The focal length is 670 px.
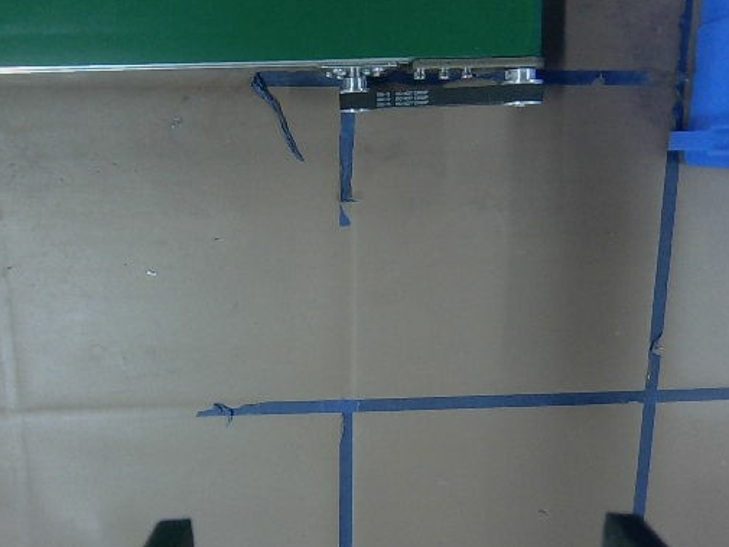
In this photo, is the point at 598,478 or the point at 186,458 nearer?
the point at 186,458

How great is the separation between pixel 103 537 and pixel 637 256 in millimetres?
467

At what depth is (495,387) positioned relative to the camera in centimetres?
52.3

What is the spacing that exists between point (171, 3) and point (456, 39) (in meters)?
0.17

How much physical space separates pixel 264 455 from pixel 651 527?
1.068 ft

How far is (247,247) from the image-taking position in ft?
1.59

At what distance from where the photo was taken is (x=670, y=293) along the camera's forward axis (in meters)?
0.52

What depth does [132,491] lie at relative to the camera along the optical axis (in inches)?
20.18

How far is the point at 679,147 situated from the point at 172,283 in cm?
37.3

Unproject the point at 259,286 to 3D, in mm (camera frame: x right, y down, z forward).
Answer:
(-78, 10, 492)

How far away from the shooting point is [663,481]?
551mm

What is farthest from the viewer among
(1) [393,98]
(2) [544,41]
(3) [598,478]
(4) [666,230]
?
(3) [598,478]

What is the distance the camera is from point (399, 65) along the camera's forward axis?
400 mm

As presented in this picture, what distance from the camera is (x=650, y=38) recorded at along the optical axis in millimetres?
484

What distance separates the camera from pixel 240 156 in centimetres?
47.4

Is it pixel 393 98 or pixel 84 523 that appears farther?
pixel 84 523

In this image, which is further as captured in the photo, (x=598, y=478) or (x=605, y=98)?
(x=598, y=478)

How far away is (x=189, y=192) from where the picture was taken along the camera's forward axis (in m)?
0.47

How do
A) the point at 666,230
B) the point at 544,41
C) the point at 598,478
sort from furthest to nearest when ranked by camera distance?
the point at 598,478
the point at 666,230
the point at 544,41

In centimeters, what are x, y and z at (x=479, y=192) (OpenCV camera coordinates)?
(8.4, -5.9, 49.3)

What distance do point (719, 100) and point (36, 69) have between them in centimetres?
43.0

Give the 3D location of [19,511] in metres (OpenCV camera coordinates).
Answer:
(-0.267, 0.185, 0.508)

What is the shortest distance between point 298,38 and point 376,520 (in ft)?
1.20
